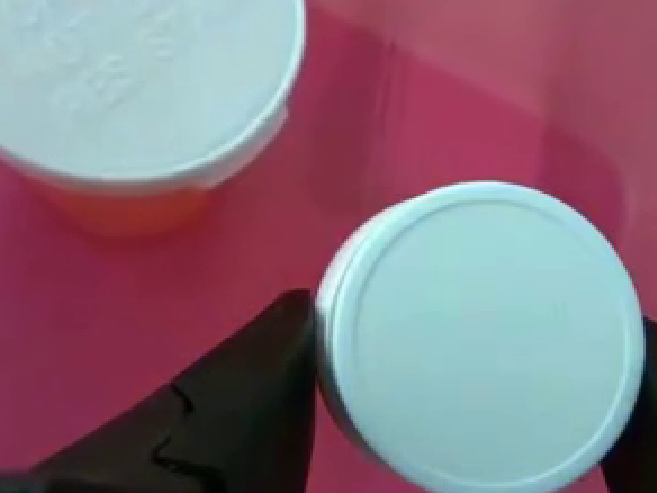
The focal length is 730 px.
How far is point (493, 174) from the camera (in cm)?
17.7
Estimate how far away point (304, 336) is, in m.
0.09
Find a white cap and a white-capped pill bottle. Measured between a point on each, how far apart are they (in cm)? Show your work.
White cap: pixel (109, 12), depth ≈ 8.7 cm
White-capped pill bottle: pixel (482, 338), depth ≈ 7.9 cm
Gap across the image ≈ 5.8 cm
Depth gap = 8.7 - 7.9 = 0.8 cm
Distance = sqrt(gap across the image^2 + depth gap^2) = sqrt(5.8^2 + 0.8^2) = 5.9 cm
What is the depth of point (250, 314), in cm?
15.3
